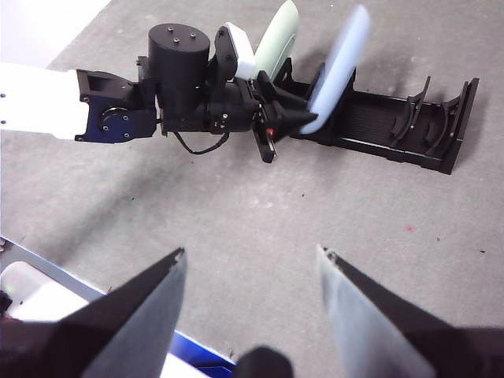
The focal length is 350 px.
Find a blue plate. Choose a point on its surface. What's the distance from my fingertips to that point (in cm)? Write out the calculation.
Where the fingertips would meet: pixel (258, 256), depth ≈ 13.4 cm
Blue plate: pixel (339, 66), depth ≈ 44.6 cm
Forward = object depth − fingertip depth = 44.6 − 13.4 = 31.2 cm
Right of the fingertips ≈ 10.2 cm
Down from the fingertips ≈ -17.8 cm
Straight-line distance = √(forward² + right² + down²) = √(31.2² + 10.2² + (-17.8)²) = 37.3 cm
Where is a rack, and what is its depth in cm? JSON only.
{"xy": [394, 126], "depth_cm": 57.1}
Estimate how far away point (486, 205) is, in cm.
48.4
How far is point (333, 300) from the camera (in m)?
0.115
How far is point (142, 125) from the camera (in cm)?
41.1
